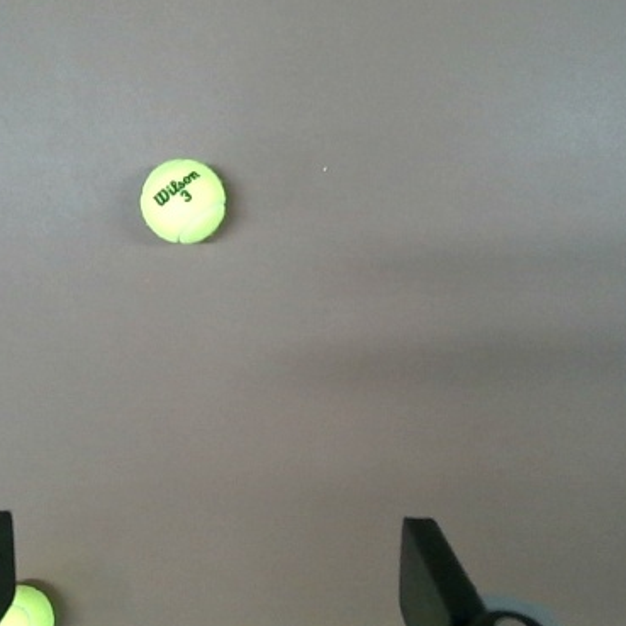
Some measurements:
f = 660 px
| the tennis ball at pixel column 182, row 204 lateral position vs fingertips (centimeters; positive means right) | -4.3 |
| the tennis ball at pixel column 182, row 204 depth along approach from the jaw tips (centimeters) | 35.9 |
| gripper-frame vertical shift to the tennis ball at pixel column 182, row 204 (centimeters; count up as positive) | 11.0 |
